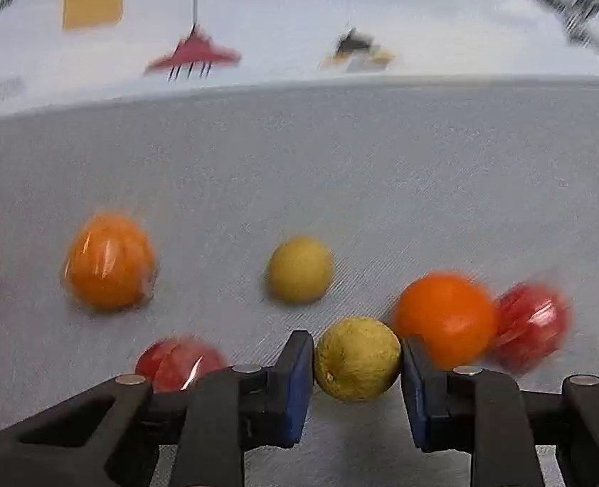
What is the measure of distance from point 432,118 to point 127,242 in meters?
0.21

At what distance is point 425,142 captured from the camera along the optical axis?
0.31 metres

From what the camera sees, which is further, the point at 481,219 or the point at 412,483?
the point at 481,219

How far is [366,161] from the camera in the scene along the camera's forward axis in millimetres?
293

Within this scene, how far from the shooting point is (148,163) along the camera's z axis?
11.96 inches

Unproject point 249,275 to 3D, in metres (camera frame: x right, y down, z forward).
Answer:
(-0.022, 0.014, 0.227)

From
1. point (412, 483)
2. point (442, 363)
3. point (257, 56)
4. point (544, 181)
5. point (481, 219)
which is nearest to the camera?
point (412, 483)

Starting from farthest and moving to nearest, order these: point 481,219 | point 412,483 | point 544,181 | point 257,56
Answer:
1. point 257,56
2. point 544,181
3. point 481,219
4. point 412,483

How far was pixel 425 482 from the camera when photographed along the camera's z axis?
0.490ft

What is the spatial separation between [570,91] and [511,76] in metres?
0.05

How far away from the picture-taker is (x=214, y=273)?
0.23m

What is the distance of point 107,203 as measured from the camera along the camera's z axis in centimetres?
27.3

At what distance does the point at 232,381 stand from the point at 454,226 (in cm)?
17.6

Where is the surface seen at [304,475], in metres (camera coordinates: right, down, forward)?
(0.000, 0.072, 0.154)

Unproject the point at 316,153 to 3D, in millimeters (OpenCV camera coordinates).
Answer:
(10, -51, 301)

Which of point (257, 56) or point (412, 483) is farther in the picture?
point (257, 56)

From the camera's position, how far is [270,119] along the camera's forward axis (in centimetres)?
33.6

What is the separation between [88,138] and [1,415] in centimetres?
21.1

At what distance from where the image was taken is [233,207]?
0.27 metres

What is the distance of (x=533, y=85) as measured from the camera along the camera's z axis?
370mm

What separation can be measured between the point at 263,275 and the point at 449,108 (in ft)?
0.63

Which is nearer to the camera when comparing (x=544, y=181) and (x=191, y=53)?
(x=544, y=181)

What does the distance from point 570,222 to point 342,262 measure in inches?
4.70
